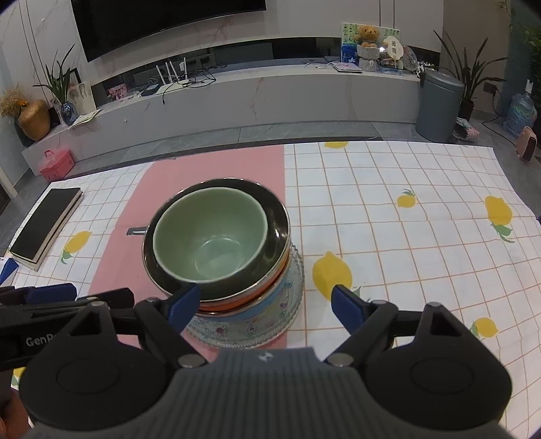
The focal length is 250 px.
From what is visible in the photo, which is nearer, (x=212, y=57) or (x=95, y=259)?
(x=95, y=259)

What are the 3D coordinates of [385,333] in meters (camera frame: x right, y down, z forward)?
(0.040, 0.035, 0.073)

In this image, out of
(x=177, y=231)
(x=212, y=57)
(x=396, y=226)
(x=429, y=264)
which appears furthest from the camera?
(x=212, y=57)

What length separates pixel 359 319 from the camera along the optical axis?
0.311ft

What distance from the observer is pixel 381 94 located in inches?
48.80

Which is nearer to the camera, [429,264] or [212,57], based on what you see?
[429,264]

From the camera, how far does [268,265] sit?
0.605ft

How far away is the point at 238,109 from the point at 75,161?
1.403 metres

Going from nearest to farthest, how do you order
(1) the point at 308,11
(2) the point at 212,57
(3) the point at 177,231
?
(3) the point at 177,231
(1) the point at 308,11
(2) the point at 212,57

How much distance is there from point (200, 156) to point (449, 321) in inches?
20.66

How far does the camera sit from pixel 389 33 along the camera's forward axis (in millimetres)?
1105

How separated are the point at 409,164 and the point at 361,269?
27.3 centimetres

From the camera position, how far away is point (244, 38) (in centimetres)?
123.9

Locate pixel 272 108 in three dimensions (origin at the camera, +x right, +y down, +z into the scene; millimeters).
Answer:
(32, -695, 1365)

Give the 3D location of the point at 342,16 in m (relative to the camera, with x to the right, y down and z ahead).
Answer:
(0.457, -1.285, 1.084)

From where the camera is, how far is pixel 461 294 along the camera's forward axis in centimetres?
24.9

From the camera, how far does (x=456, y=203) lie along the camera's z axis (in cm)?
34.9

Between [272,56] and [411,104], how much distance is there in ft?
3.115

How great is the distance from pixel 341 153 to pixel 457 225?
25.5 cm

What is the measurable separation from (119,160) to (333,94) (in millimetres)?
1397

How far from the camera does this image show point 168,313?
9.4cm

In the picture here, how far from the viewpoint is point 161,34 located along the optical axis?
1161mm

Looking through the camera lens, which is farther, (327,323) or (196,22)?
(196,22)
